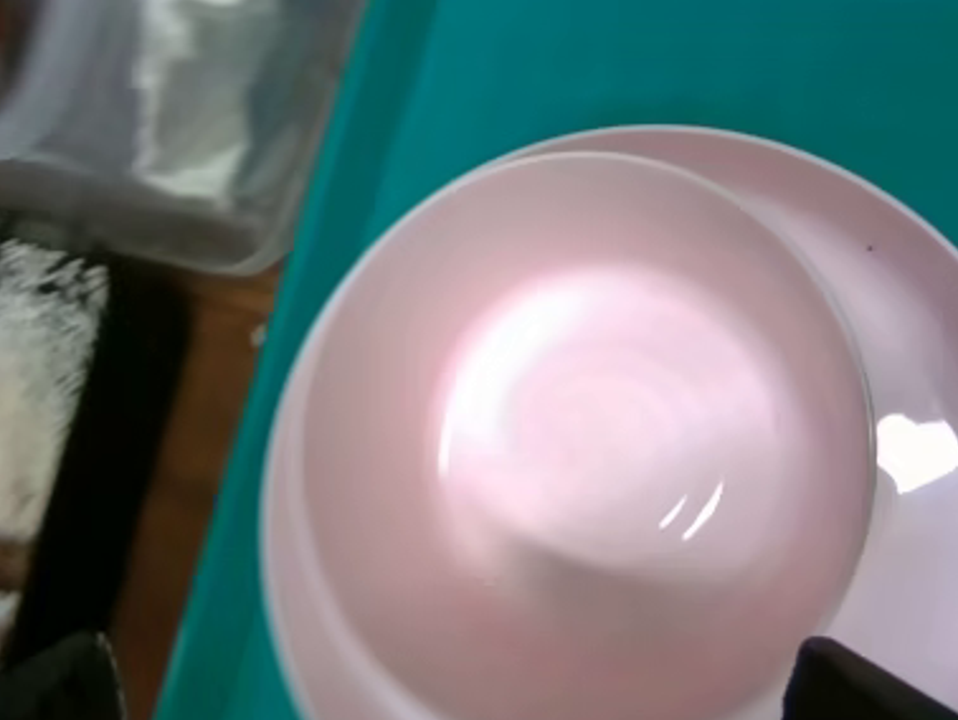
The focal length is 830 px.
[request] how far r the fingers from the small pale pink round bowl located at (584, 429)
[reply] approximately 12.0 cm
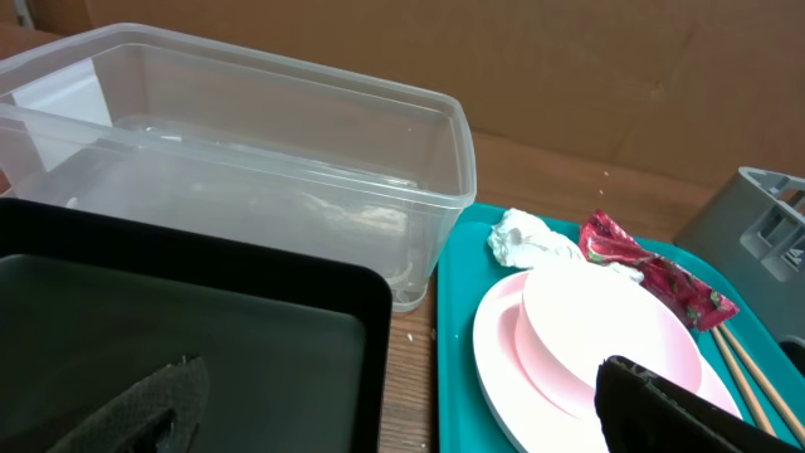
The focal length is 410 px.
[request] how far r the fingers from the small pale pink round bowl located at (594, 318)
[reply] approximately 26.8 cm
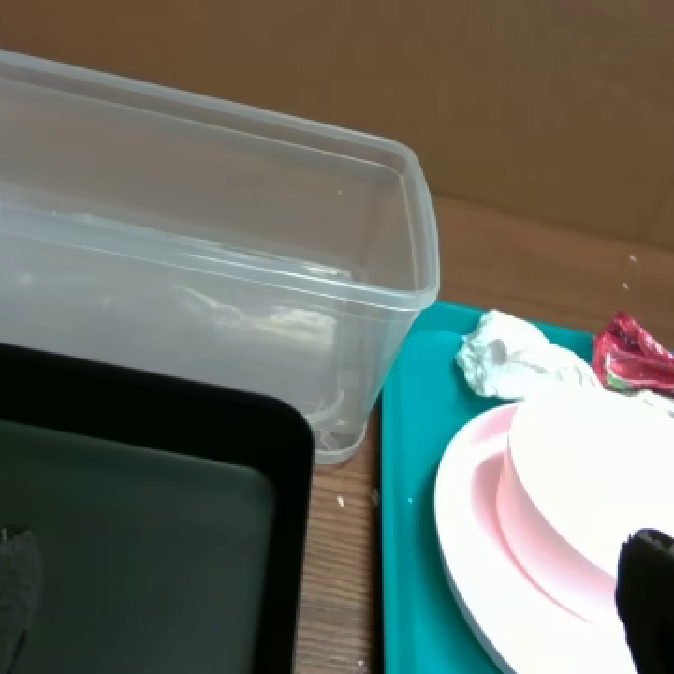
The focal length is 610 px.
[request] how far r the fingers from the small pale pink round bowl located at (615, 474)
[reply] approximately 26.9 cm
